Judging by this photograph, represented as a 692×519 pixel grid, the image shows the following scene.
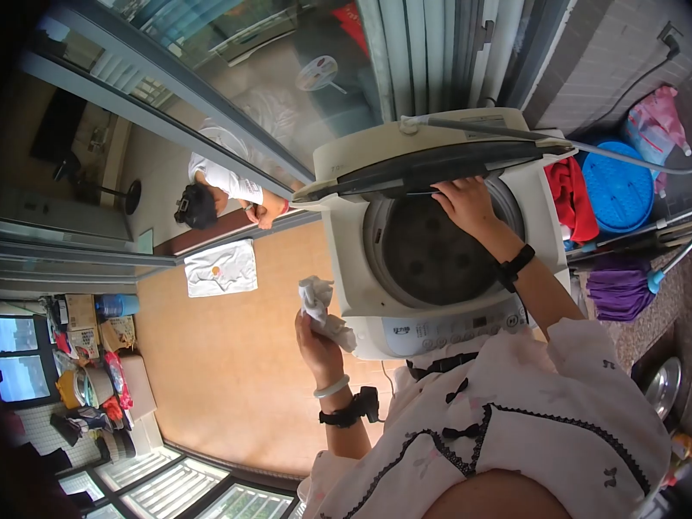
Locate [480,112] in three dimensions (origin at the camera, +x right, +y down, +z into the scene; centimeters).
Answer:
(29.0, -32.7, 46.4)

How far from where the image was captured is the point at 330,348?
428mm

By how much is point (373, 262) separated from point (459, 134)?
35.5 cm

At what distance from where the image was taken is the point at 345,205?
1.911ft

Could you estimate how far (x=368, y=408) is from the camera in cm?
41.3

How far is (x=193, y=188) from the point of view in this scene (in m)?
0.923

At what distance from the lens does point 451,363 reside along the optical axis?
39.7 cm

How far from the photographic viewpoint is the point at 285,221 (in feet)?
4.792

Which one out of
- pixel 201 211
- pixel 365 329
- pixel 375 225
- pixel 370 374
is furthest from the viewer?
pixel 370 374

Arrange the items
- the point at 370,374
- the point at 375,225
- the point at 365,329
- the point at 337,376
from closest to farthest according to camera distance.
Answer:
the point at 337,376 → the point at 365,329 → the point at 375,225 → the point at 370,374

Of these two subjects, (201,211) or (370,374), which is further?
(370,374)

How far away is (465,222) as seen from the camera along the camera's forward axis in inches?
15.87

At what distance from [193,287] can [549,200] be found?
76.69 inches

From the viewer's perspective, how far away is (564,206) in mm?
510

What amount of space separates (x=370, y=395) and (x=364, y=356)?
14.2cm

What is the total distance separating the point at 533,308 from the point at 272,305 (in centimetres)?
141.5

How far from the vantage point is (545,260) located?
464 mm

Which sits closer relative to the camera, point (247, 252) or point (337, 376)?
point (337, 376)

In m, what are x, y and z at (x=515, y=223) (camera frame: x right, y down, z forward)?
(0.407, -0.088, 0.543)

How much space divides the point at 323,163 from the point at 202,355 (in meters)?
1.596

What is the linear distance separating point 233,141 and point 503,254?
91.9cm

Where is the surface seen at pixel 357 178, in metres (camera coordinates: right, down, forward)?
(0.017, -0.131, 0.418)
